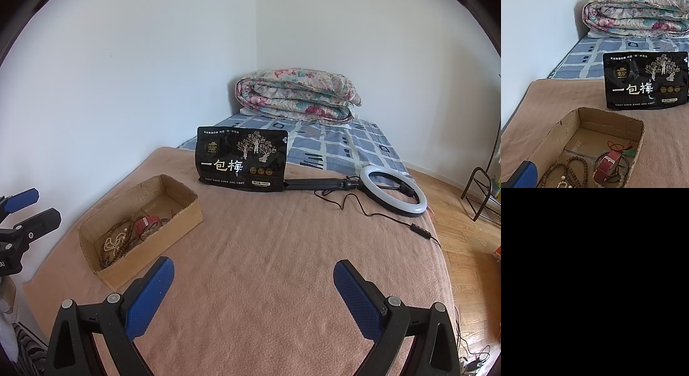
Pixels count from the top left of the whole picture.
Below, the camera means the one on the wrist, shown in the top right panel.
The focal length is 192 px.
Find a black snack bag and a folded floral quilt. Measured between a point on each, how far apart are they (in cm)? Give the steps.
Black snack bag: pixel (646, 80), depth ~ 50.8 cm
Folded floral quilt: pixel (640, 10), depth ~ 106.3 cm
Offset in the image plane ~ 53.8 cm
Depth offset = 106.3 - 50.8 = 55.5 cm
Distance = sqrt(offset in the image plane**2 + depth offset**2) = sqrt(53.8**2 + 55.5**2) = 77.3 cm
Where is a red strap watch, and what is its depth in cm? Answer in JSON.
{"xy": [608, 167], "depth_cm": 30.8}
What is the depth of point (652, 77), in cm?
50.9
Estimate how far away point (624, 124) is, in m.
0.42
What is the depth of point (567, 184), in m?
0.34
